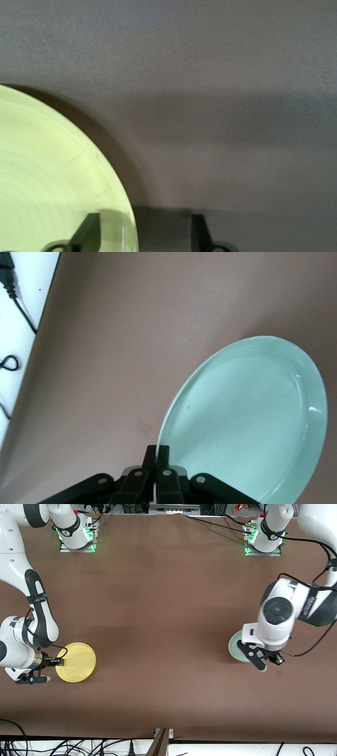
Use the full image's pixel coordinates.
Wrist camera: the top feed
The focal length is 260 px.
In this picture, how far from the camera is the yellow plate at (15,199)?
The yellow plate at (15,199) has a depth from the camera of 15.6 centimetres.
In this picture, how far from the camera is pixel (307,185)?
Pixel (307,185) has a depth from the camera of 15.8 centimetres.
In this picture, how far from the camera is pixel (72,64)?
Pixel (72,64) has a depth from the camera of 14.8 centimetres.
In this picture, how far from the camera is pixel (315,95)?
Pixel (315,95) has a depth from the camera of 15.0 centimetres.
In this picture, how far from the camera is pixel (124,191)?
Pixel (124,191) has a depth from the camera of 14.6 centimetres.
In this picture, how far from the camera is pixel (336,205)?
Pixel (336,205) has a depth from the camera of 15.9 centimetres.
